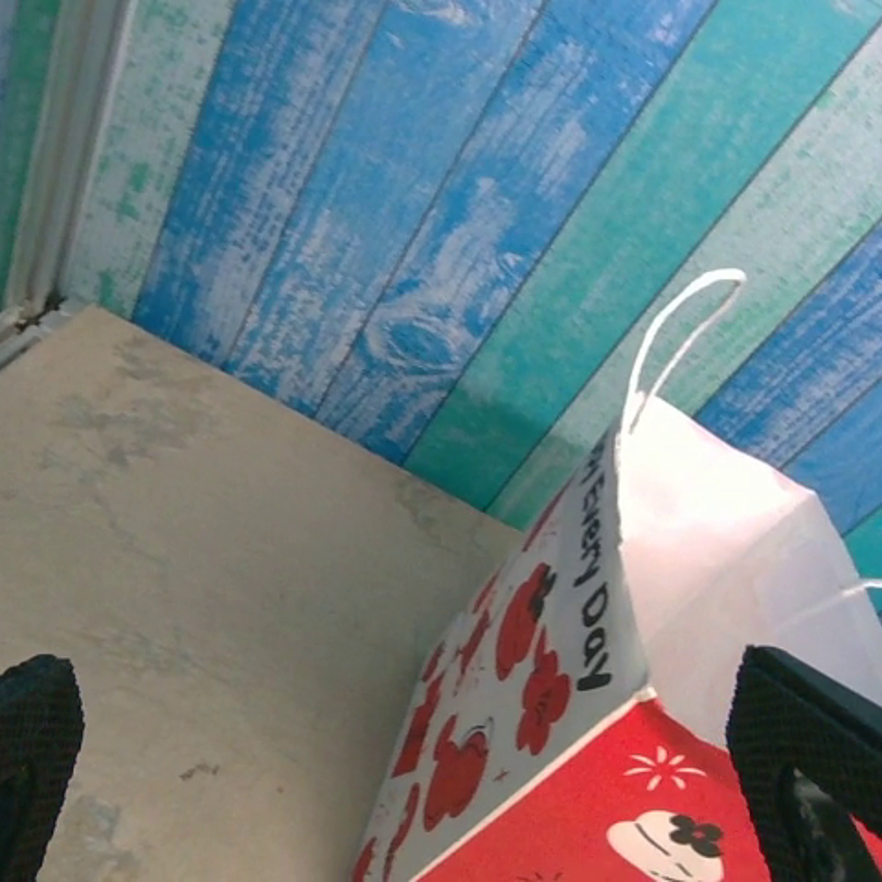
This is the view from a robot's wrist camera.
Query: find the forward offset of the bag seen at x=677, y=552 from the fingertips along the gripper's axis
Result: 27.8 centimeters in the pointing direction.
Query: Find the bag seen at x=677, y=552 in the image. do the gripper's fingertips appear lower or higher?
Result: The gripper's fingertips are lower in the image.
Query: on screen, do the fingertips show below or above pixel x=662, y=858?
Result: In the frame, the fingertips are above pixel x=662, y=858.
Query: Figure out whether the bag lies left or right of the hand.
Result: Right, no doubt.
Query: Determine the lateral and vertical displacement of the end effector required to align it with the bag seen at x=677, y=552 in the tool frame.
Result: You'd move 16.1 centimeters to the right and 17.7 centimeters down.
